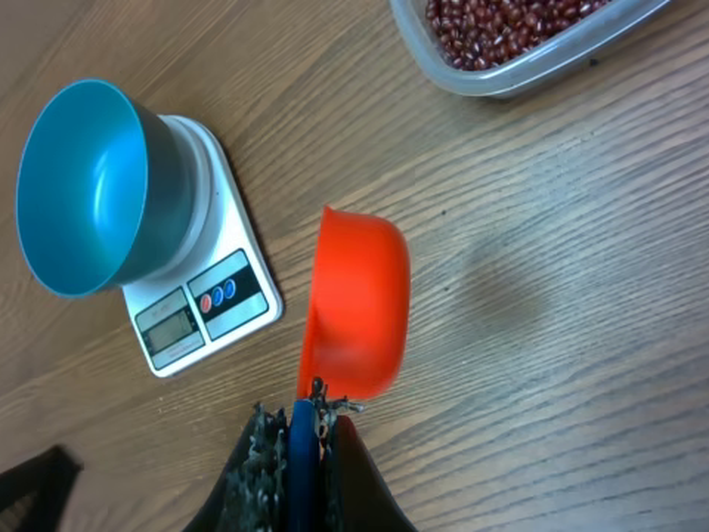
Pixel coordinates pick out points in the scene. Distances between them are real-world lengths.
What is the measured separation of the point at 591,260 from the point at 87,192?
408 mm

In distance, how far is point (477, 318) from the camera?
1.039 ft

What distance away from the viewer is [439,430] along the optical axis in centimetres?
32.3

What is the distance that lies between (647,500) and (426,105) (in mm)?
271

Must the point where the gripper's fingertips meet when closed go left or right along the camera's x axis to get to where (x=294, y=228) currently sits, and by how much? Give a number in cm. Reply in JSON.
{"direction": "left", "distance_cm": 4.0}

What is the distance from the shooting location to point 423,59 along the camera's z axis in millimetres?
266

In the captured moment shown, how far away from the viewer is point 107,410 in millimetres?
469

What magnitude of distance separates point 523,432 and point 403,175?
0.184 metres

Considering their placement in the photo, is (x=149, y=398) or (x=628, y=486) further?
(x=149, y=398)

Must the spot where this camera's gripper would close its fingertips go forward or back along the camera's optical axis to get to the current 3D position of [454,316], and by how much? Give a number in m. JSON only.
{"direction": "forward", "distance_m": 0.228}

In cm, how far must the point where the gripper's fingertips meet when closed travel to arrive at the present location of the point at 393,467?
26.6

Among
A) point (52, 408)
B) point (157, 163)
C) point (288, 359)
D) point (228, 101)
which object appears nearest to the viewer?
point (157, 163)

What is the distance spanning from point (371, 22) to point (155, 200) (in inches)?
8.14

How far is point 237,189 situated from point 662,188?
0.291 m

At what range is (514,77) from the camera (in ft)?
0.809

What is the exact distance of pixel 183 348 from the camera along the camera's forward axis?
1.331 feet

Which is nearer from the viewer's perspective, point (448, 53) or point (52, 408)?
point (448, 53)

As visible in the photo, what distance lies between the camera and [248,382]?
15.50 inches

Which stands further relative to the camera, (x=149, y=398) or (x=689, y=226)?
(x=149, y=398)

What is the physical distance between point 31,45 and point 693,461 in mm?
738

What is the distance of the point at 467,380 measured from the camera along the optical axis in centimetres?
31.7

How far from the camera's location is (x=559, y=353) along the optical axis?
0.295 meters

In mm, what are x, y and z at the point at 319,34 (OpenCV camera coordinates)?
(-28, -185, 380)

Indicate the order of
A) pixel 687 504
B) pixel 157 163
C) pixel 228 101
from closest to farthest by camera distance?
pixel 687 504 < pixel 157 163 < pixel 228 101

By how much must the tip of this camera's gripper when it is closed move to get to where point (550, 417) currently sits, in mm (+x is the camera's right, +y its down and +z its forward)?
(124, 56, 201)

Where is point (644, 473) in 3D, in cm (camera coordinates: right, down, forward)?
(15.8, 11.3, 27.4)

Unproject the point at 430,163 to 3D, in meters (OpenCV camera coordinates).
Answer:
(0.052, -0.071, 0.335)
